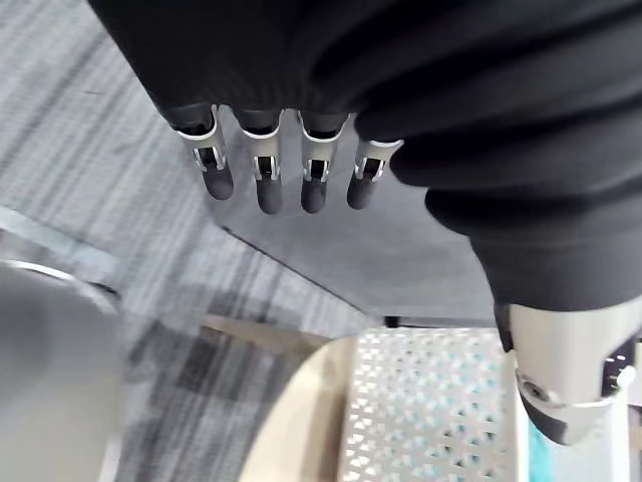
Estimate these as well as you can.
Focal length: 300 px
<question>how far away is point (484, 262) from the camera in this shot
No need to be exact.</question>
<answer>4 inches.</answer>
<question>what depth is point (215, 403) at
No need to be exact.</question>
<answer>24 inches.</answer>
<question>In this image, which is closer: point (53, 162) or point (240, 275)?</question>
<answer>Point (53, 162).</answer>
<question>Now find how far point (537, 48) is from point (215, 403). No need to be exact.</question>
<answer>28 inches.</answer>
<question>Is the separation between point (537, 48) and the camera under 1.3 inches? Return a boolean.</question>
<answer>False</answer>
<question>How far away from the viewer does point (581, 154) sit? No need to be exact.</question>
<answer>2 inches.</answer>
